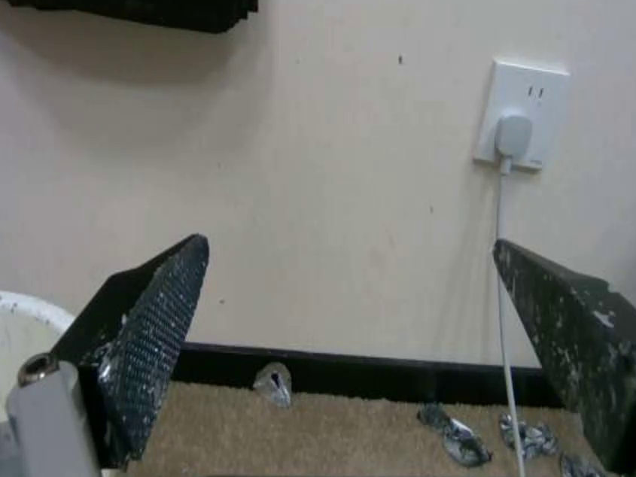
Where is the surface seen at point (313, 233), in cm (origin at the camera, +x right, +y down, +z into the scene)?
(-0.7, -0.5, 48.2)

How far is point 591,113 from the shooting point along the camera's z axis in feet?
1.310

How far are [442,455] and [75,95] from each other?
1.965ft

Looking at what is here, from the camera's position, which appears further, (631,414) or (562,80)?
(562,80)

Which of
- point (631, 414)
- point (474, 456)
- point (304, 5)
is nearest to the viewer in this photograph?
point (631, 414)

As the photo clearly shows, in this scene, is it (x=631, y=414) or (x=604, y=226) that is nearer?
(x=631, y=414)

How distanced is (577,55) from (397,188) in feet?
0.713

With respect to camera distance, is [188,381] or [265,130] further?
[188,381]

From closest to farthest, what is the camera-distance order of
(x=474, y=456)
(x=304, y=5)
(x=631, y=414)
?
(x=631, y=414)
(x=304, y=5)
(x=474, y=456)

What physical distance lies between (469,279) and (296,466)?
0.310 meters

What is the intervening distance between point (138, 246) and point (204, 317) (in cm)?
12.0

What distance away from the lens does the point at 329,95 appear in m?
0.407

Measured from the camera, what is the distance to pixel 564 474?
1.637 ft

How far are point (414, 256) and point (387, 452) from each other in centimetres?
21.9

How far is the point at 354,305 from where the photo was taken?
1.734ft

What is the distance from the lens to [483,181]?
43.9 cm

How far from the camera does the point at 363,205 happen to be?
0.462 meters

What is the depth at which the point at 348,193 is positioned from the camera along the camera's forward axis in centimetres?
45.6

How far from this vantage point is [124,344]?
7.8 cm

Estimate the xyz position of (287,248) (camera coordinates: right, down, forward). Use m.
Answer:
(-0.042, 0.010, 0.495)

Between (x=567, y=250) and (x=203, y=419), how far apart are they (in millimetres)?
548

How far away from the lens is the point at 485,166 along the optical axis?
0.431 meters

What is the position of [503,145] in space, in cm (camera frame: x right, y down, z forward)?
(20.7, -7.8, 40.2)
